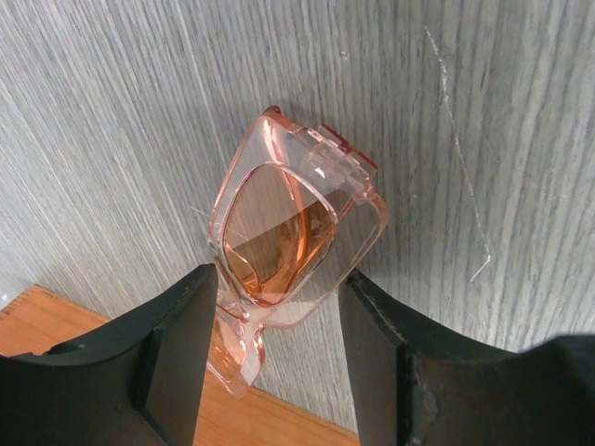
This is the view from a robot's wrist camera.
Input: How long would a straight line from the spot at pixel (265, 139) to the spot at pixel (149, 115) be?
Options: 3.4 cm | 5.8 cm
Output: 5.8 cm
Input: Compute the depth of the spot at pixel (254, 135) in camera coordinates.
Options: 5.7 cm | 10.6 cm
Output: 10.6 cm
Input: Using depth, how far is the spot at pixel (194, 333) from the spot at pixel (114, 148)?
Options: 8.9 cm | 18.8 cm | 39.7 cm | 83.7 cm
Output: 8.9 cm
Input: Judging from the image, how far is the spot at pixel (495, 330) from the spot at pixel (254, 135)?
Options: 6.8 cm | 2.9 cm | 10.4 cm | 4.5 cm
Output: 10.4 cm
Input: If I'm looking through this camera, how far away is the spot at pixel (114, 148)?
Options: 24.6 cm | 15.7 cm
Output: 15.7 cm
